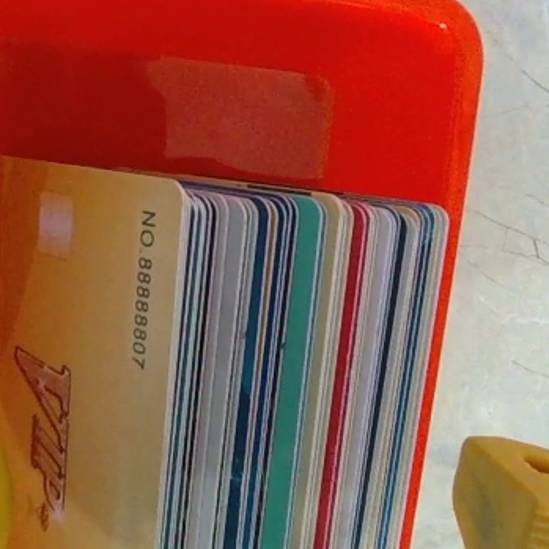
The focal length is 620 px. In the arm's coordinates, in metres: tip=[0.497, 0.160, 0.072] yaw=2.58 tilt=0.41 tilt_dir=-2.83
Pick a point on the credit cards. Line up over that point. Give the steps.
Credit cards: at (261, 383)
Going straight down, the gripper lands at: (231, 474)
Error right in the image ≈ 0.005 m
Error up in the image ≈ 0.014 m
Image right, in the arm's axes = (cos(yaw), sin(yaw)) = (cos(2.58), sin(2.58)) = (-0.846, 0.533)
Image up, in the arm's axes = (-sin(yaw), cos(yaw)) = (-0.533, -0.846)
Move = error right · image right + error up · image up = 0.005 · (-0.846, 0.533) + 0.014 · (-0.533, -0.846) = (-0.012, -0.009) m
Goal = tip + move = (0.497, 0.160) + (-0.012, -0.009) = (0.485, 0.151) m
Length of the move = √((-0.012)² + (-0.009)²) = 0.015 m
Already lined up (within 0.02 m)? 0.015 < 0.02, so yes
